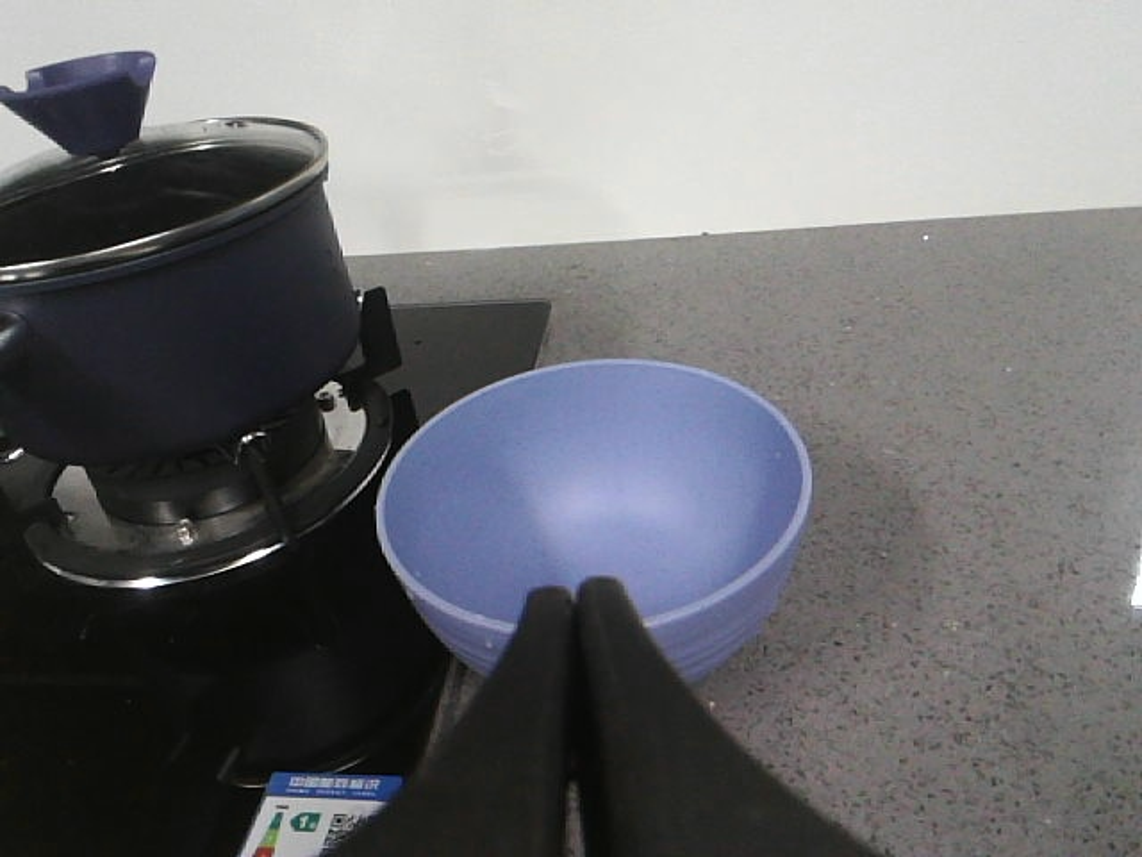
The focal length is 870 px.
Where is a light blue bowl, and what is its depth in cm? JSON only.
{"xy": [648, 474], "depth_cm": 38.9}
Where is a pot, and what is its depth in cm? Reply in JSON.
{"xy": [181, 302], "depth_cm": 31.9}
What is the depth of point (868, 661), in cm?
31.5
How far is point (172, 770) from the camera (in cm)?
30.1
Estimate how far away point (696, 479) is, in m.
0.373
